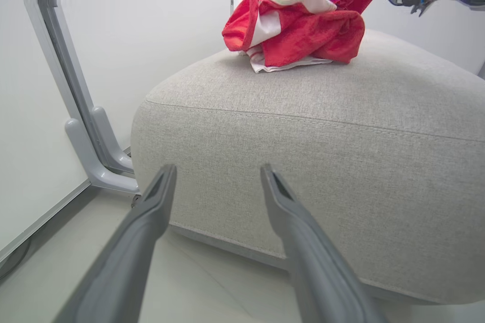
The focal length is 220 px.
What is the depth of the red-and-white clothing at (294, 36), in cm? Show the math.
Physical size ≈ 20.0 cm
Edges: (222, 36), (363, 36)
Apparent size = 363 - 222 = 141 px
Depth = focal length × physical size / apparent size = 220 × 20.0 / 141 = 31.2 cm
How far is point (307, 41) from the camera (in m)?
0.286
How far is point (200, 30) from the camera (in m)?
1.020
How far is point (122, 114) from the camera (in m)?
0.663
